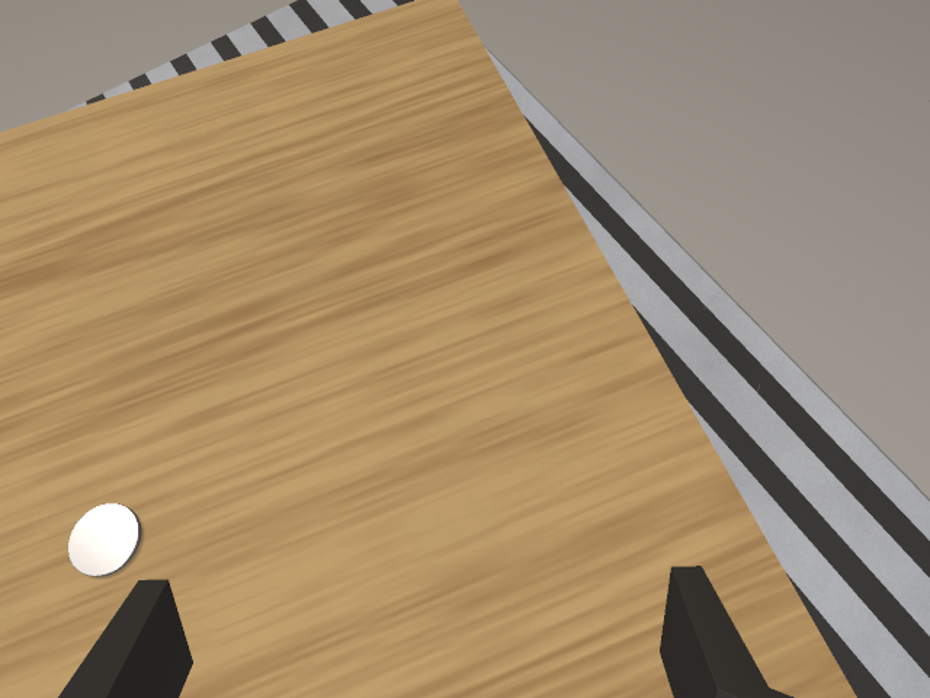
Which direction, left or right, aligns the end effector with the coin?

Left

Am I supposed to move up or down in my camera frame to point at point column 48, row 681?

Down

Give me the in-plane correction for aiming the gripper at point column 276, row 284. In inches, please.

Left: 2.5 inches, up: 0.1 inches

Along the approach direction, how far must the gripper still advance to reach point column 7, row 601 in inches?

2.7 inches

What forward distance along the tool axis separates the fingertips from the coin in inches?

3.2 inches

What distance along the pointing axis separates the jaws from point column 48, row 681 in inches?

2.0 inches

how much do we shift the wrist sideways to center the fingers on point column 48, row 681
In inches, please.

Left: 4.6 inches

Does point column 7, row 601 lie on the left-hand or right-hand side of the gripper?

Left

